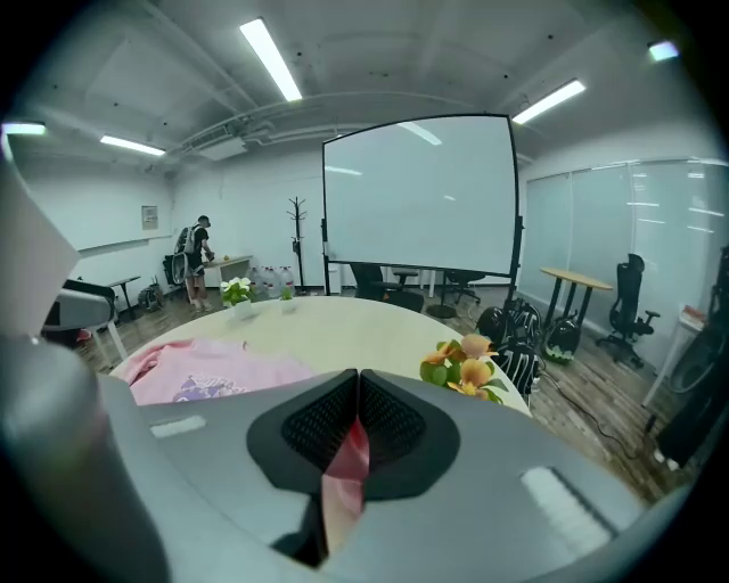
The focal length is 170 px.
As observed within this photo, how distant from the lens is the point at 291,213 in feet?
9.563

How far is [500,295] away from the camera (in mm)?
2857

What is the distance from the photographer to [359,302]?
721mm

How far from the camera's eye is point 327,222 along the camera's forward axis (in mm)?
1189

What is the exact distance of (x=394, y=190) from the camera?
0.926m

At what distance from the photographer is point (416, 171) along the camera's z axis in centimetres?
83.7

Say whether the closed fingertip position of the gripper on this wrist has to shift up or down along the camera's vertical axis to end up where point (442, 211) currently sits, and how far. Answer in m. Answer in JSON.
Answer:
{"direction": "up", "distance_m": 0.462}

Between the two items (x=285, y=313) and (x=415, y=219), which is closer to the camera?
(x=285, y=313)

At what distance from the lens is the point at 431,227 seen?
2.943 feet

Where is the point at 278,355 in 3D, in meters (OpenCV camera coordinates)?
(-0.196, 0.165, 0.370)

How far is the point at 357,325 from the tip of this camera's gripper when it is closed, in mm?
427

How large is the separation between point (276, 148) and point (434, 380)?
13.531 feet

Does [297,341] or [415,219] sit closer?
[297,341]

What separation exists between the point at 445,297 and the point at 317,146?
359.8cm

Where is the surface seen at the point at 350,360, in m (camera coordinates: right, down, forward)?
(-0.024, 0.166, 0.368)

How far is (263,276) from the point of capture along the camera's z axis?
303.5 centimetres

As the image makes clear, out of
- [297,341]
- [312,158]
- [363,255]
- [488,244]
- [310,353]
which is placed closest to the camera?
[310,353]

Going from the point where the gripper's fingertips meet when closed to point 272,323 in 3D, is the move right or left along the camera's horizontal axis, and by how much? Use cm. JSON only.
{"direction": "left", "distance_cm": 28.3}

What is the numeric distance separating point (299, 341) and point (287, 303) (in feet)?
0.737

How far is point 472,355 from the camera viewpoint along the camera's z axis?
16.5cm

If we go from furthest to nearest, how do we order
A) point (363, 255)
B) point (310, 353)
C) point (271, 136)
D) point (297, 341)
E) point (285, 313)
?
point (271, 136), point (363, 255), point (285, 313), point (297, 341), point (310, 353)

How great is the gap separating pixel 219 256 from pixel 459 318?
4.636 m

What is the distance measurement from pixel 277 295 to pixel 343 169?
264.9cm

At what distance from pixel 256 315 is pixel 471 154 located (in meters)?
1.256

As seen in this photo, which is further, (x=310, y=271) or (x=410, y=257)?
(x=310, y=271)

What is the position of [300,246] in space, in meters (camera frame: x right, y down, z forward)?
(-1.110, -0.729, 3.005)

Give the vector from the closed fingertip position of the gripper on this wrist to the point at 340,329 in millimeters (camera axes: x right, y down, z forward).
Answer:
(-56, 75, 393)
